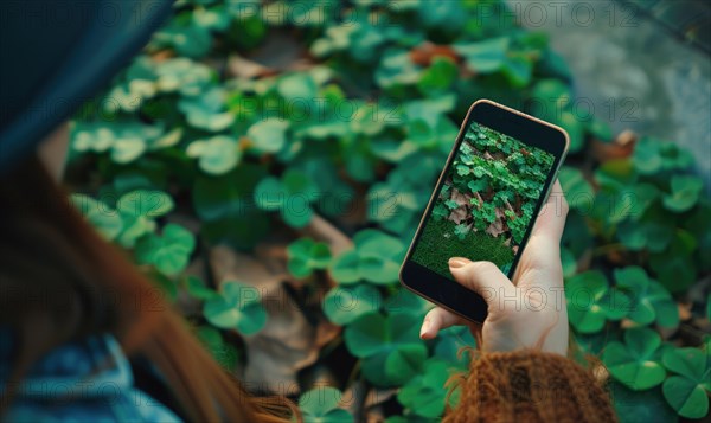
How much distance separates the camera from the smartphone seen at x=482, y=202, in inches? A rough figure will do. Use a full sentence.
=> Along the camera's viewing axis, the smartphone seen at x=482, y=202 is 29 in out.
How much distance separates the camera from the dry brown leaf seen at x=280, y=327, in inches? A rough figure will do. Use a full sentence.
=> Along the camera's viewing axis, the dry brown leaf seen at x=280, y=327 is 35 in out.
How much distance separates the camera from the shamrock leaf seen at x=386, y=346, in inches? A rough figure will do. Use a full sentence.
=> Along the camera's viewing axis, the shamrock leaf seen at x=386, y=346 is 33 in out.
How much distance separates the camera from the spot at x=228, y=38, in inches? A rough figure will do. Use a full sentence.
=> Along the camera's viewing axis, the spot at x=228, y=38 is 44 in out.
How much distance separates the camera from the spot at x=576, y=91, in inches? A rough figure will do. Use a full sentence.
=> Along the camera's viewing axis, the spot at x=576, y=91 is 42 in out.
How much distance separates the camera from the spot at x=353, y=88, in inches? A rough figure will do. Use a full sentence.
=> Along the camera's viewing axis, the spot at x=353, y=88 is 42 in out.
